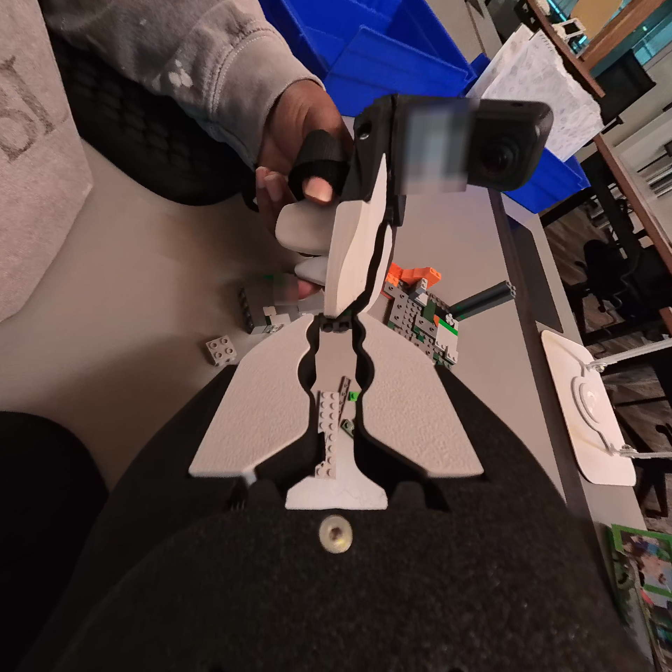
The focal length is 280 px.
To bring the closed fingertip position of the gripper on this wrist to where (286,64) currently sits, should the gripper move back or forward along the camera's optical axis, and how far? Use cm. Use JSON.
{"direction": "forward", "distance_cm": 5.7}

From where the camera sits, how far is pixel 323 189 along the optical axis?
0.146m

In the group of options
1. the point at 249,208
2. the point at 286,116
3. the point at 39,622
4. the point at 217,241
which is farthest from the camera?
the point at 249,208

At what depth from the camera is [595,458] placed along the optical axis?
0.396 m

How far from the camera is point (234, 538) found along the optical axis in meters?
0.049

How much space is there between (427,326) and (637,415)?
3.181m

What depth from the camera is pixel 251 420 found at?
7.5 centimetres

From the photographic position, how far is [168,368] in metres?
0.186

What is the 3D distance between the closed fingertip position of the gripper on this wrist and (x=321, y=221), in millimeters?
53

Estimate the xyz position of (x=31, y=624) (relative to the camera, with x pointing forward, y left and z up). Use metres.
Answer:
(0.113, 0.123, -0.116)

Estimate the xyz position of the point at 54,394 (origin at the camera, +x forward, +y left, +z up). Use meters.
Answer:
(0.155, 0.155, -0.032)

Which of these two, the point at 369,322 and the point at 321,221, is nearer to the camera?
the point at 369,322

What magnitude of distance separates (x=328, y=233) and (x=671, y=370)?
6.032 feet

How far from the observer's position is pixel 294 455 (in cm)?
6.9

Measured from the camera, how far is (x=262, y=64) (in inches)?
7.89

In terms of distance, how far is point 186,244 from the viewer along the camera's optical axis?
22.4 cm

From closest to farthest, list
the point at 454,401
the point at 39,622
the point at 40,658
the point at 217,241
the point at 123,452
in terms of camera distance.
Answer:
the point at 40,658
the point at 454,401
the point at 39,622
the point at 123,452
the point at 217,241

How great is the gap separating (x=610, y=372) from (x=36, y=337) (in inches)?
90.10

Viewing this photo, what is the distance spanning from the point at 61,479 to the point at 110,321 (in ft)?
0.300

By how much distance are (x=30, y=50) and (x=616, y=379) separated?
8.902 feet

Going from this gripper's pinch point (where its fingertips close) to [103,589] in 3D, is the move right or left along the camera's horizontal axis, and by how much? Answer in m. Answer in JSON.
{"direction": "left", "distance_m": 0.038}

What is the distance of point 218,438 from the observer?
0.231 ft

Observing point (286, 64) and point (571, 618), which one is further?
point (286, 64)

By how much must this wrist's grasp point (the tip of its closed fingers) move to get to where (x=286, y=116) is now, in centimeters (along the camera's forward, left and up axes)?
(5.2, 3.4, 14.4)

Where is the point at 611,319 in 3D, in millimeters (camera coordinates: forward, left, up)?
(2570, -2510, 155)

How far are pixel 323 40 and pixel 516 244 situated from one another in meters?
0.495

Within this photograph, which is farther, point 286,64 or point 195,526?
point 286,64
